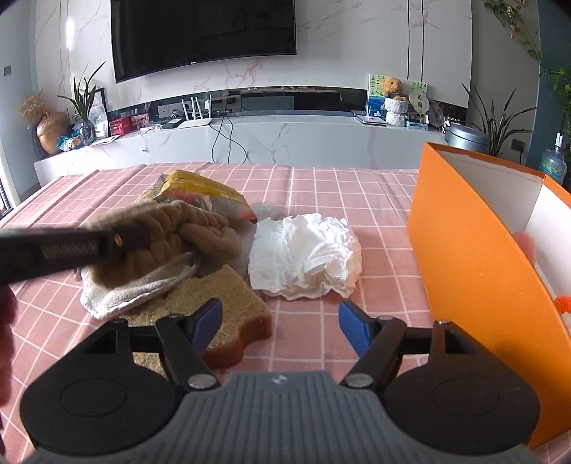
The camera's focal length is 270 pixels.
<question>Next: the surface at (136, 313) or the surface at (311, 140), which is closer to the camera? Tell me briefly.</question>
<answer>The surface at (136, 313) is closer.</answer>
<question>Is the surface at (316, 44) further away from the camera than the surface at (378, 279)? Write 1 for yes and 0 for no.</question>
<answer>1</answer>
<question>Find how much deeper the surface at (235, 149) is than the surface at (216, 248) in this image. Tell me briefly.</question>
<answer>About 1223 mm.</answer>
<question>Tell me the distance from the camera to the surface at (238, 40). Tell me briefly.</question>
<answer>The depth is 1193 mm.</answer>
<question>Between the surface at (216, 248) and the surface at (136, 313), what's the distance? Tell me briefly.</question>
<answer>About 88 mm apart.</answer>
